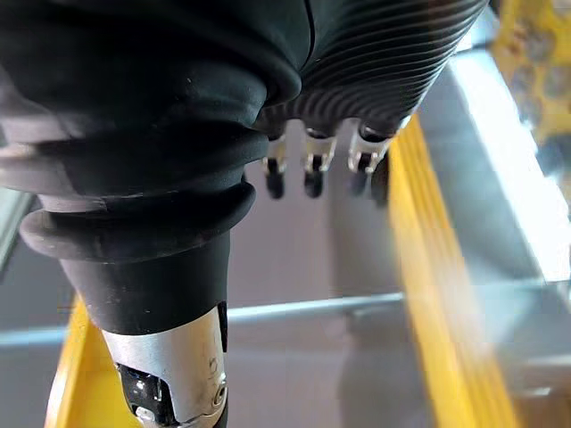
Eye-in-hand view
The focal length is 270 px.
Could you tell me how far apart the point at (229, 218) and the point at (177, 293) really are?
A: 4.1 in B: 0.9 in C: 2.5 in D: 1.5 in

B

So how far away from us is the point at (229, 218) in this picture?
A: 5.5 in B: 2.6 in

B

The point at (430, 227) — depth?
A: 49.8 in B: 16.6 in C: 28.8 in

B

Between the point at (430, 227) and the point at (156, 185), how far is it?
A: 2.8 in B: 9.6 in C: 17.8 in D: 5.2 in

C

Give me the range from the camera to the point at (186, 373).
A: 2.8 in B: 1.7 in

A

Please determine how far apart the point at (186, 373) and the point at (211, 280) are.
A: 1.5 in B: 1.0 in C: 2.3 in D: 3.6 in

B

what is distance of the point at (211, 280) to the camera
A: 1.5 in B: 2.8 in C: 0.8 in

B

